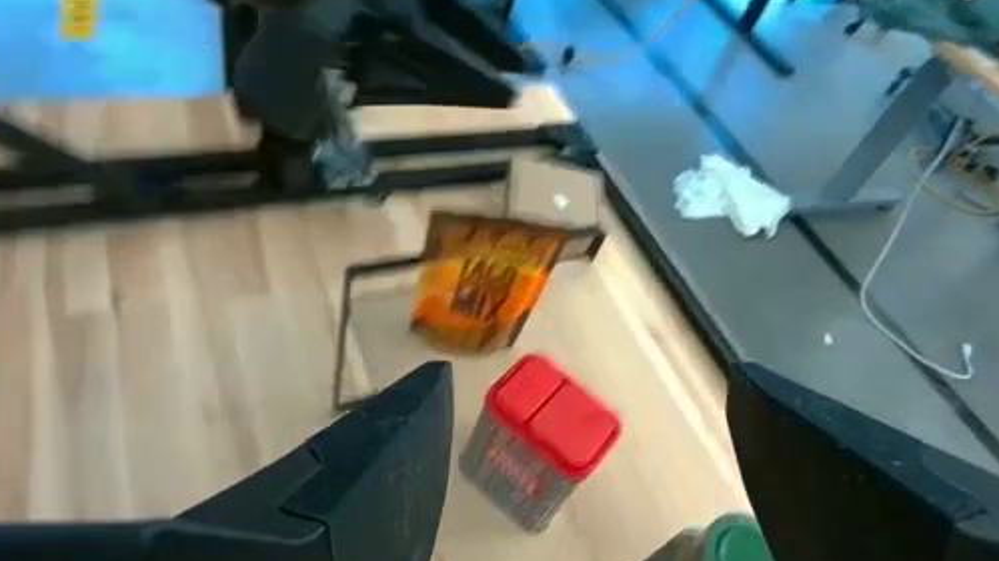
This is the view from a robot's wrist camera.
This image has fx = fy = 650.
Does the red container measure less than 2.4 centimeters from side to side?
No
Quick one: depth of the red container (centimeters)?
32 centimeters
